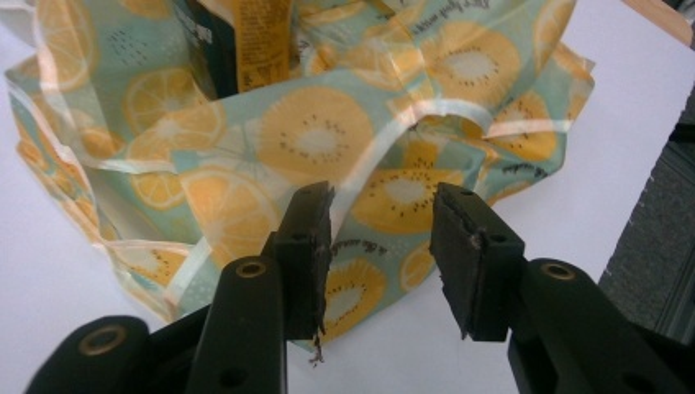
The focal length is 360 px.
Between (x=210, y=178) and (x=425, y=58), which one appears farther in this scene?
(x=425, y=58)

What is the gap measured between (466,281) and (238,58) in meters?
0.13

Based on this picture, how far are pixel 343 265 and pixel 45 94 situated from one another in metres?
0.16

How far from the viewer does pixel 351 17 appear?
22.8 cm

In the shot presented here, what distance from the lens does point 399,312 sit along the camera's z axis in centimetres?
19.8

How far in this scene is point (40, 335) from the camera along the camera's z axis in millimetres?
168

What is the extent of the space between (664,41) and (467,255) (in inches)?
13.98

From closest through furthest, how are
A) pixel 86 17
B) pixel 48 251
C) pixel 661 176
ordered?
pixel 86 17 → pixel 48 251 → pixel 661 176

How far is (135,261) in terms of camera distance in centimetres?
15.6

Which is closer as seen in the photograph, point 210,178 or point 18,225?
point 210,178

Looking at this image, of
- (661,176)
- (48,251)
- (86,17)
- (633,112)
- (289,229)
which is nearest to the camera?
(289,229)

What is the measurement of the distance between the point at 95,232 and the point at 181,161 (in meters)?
0.08

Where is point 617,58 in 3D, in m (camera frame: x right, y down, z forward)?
(0.217, -0.111, 0.285)

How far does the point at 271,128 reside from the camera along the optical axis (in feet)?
0.49

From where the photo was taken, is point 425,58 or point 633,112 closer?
point 425,58

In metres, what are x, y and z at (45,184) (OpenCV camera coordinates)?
(-0.160, -0.006, 0.187)

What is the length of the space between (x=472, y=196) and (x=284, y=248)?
2.06 inches

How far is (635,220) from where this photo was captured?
3.305ft

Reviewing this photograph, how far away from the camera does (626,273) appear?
955 millimetres

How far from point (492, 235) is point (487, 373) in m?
0.16

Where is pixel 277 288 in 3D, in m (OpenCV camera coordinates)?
(-0.013, 0.017, 0.066)

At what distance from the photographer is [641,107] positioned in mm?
273

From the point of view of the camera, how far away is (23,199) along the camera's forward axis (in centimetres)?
18.4
